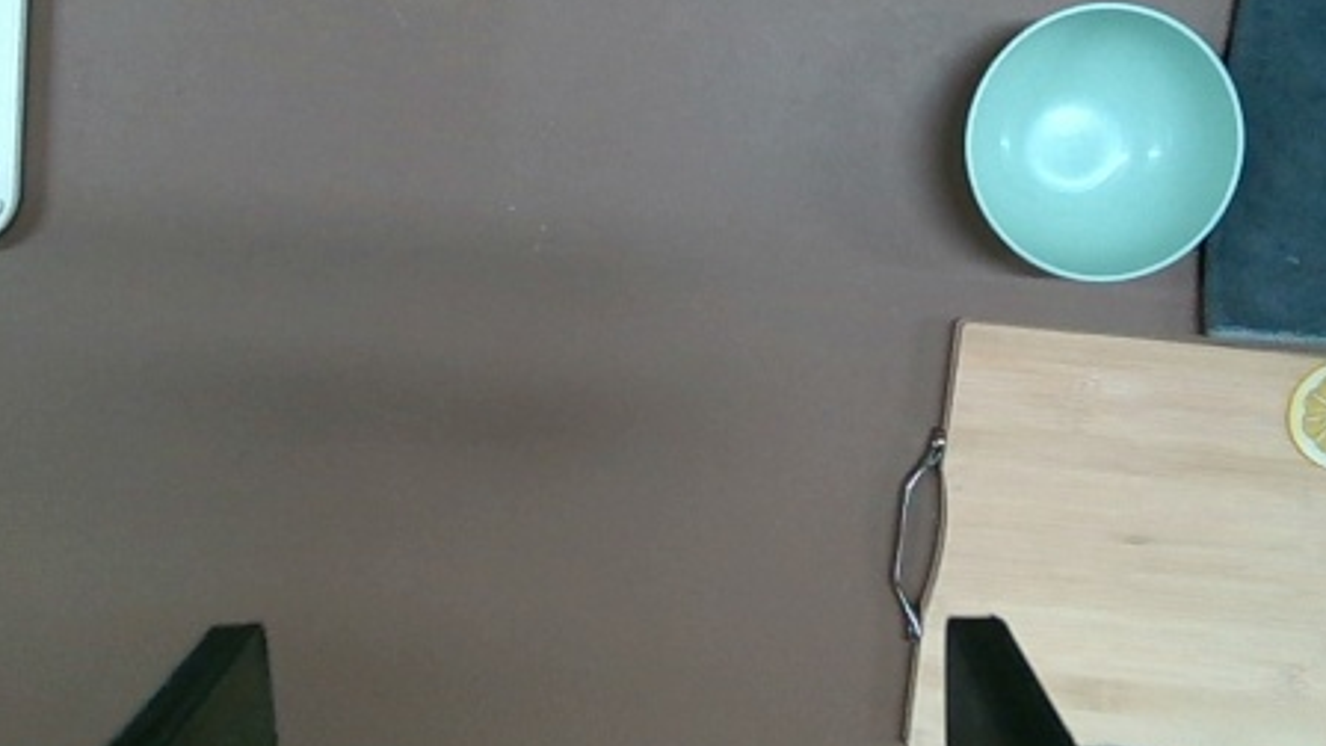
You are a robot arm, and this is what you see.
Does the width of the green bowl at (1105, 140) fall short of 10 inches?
yes
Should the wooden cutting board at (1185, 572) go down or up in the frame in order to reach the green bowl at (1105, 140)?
up
